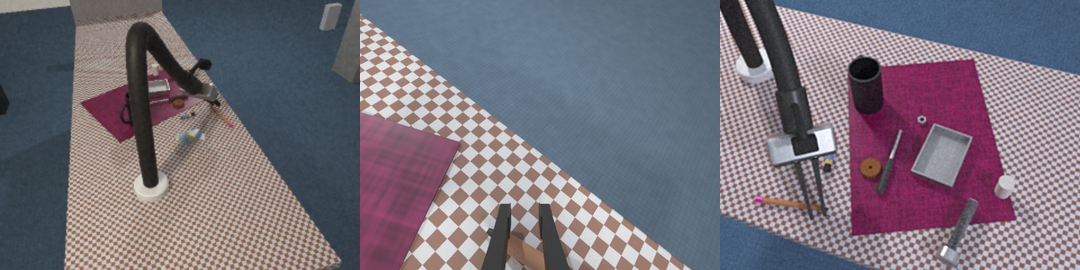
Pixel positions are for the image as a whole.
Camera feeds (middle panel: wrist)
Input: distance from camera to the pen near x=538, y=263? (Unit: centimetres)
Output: The depth is 14.1 cm.
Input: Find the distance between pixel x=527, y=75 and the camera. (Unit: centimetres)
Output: Its depth is about 129.3 cm.
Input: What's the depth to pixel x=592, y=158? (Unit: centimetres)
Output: Depth: 109.4 cm.
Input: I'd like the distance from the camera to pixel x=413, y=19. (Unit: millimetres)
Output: It's roughly 1363 mm from the lens.
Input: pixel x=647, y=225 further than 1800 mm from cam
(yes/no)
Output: no
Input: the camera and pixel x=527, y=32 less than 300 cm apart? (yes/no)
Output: yes
